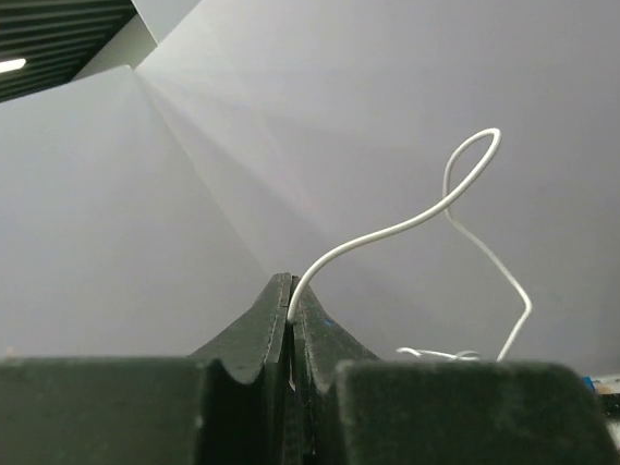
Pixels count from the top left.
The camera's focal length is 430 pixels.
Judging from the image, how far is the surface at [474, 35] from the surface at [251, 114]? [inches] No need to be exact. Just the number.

16

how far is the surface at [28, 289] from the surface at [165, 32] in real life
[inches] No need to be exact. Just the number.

29

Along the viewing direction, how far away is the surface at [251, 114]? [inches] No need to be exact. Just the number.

32

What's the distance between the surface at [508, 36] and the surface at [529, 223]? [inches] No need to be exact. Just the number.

12

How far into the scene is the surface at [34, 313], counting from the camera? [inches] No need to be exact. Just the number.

24

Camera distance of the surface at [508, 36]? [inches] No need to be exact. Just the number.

23

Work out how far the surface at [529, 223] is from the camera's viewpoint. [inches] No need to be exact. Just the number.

29

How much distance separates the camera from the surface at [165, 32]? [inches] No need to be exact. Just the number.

42

